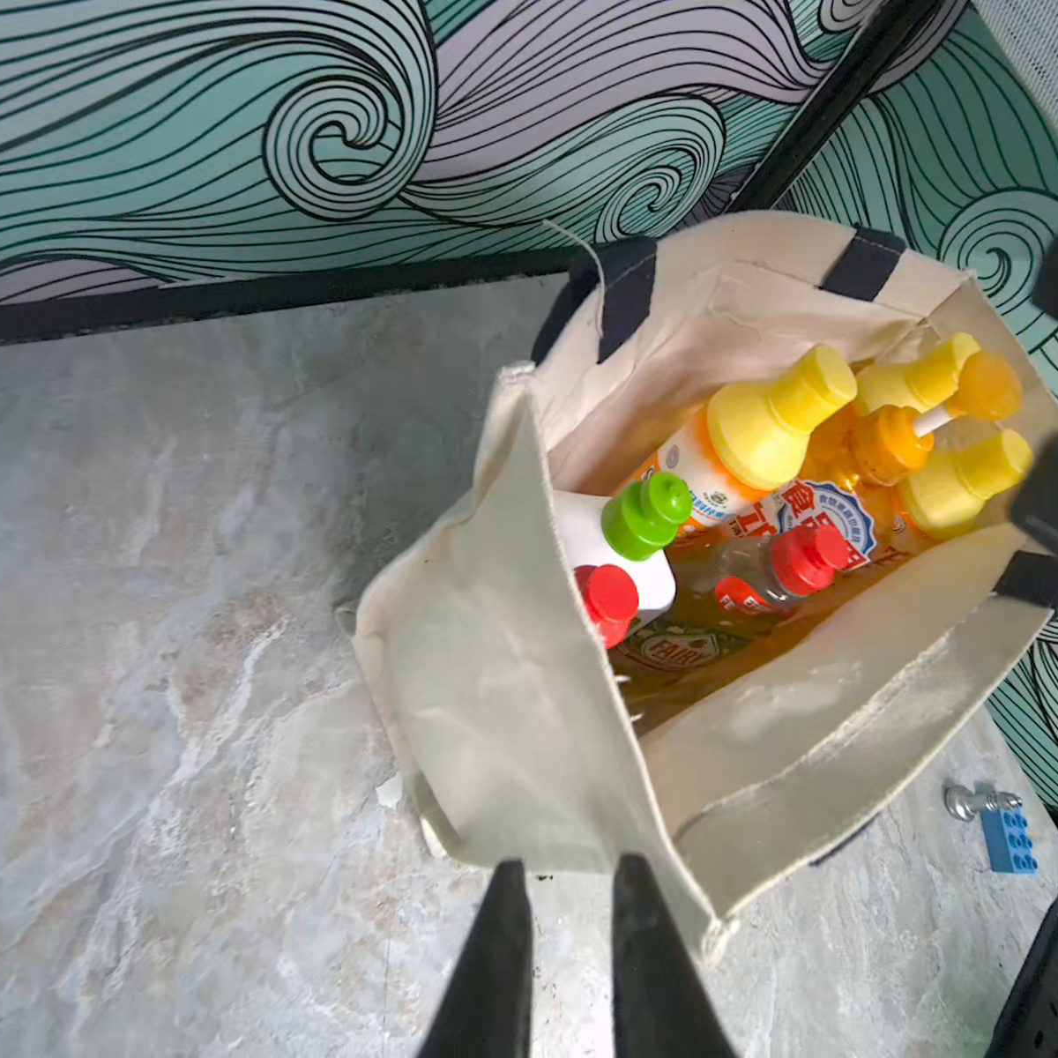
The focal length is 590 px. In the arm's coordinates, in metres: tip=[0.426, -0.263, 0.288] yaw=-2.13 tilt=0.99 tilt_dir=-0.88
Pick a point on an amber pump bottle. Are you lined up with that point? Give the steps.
Amber pump bottle: pixel (898, 440)
Where the gripper would land, going straight down: (354, 855)
Error right in the picture ≈ 0.210 m
Error up in the picture ≈ 0.174 m
Picture right, in the arm's axes = (cos(yaw), sin(yaw)) = (cos(-2.13), sin(-2.13)) = (-0.531, -0.848)
Picture up, in the arm's axes = (-sin(yaw), cos(yaw)) = (0.848, -0.531)
Move = error right · picture right + error up · picture up = 0.210 · (-0.531, -0.848) + 0.174 · (0.848, -0.531) = (0.036, -0.270) m
Target = tip + move = (0.426, -0.263) + (0.036, -0.270) = (0.462, -0.533) m
Distance to move = √(0.036² + (-0.270)²) = 0.272 m
Lined up (within 0.02 m)? 0.272 ≥ 0.02, so no
